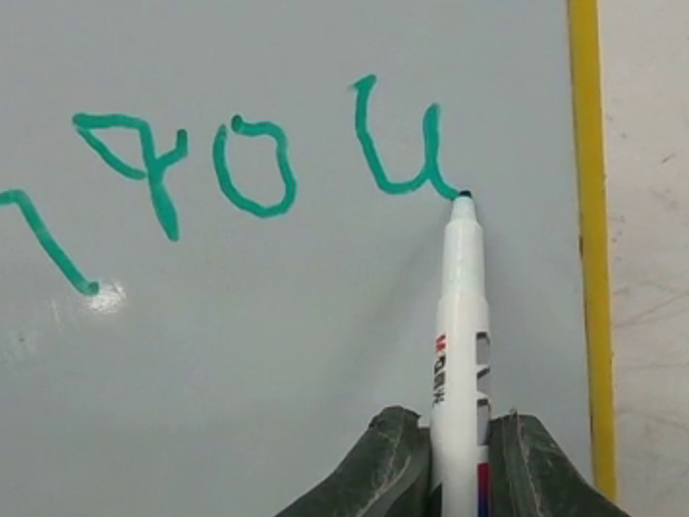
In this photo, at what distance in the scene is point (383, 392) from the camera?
186mm

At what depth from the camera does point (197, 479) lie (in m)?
0.189

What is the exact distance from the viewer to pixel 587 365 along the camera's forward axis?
0.189 metres

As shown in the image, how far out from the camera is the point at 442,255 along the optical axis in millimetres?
176

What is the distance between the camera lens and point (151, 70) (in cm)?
16.0

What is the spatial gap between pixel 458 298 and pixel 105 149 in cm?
7.1

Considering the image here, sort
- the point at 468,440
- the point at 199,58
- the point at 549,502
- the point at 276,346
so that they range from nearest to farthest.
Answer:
1. the point at 549,502
2. the point at 468,440
3. the point at 199,58
4. the point at 276,346

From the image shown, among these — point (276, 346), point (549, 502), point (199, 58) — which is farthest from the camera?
point (276, 346)

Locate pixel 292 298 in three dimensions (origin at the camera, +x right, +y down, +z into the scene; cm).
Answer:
(-1.0, 0.8, 17.8)

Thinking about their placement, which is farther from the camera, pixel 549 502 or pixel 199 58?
pixel 199 58

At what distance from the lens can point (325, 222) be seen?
0.567 ft

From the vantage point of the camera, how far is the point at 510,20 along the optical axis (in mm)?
160

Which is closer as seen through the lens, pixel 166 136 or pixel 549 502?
pixel 549 502

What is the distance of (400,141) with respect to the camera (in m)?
0.168

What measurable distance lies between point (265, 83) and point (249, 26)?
10 mm

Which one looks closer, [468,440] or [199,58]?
[468,440]

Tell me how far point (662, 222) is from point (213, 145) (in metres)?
0.270

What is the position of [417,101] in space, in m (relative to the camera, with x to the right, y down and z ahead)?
(0.015, -0.030, 0.165)

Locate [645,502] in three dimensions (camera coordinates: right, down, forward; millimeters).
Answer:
(118, 95, 309)

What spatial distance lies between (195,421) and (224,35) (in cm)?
8.0

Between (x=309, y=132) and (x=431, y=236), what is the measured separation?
3.2 cm

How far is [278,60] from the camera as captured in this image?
0.161 m

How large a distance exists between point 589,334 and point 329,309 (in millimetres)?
60
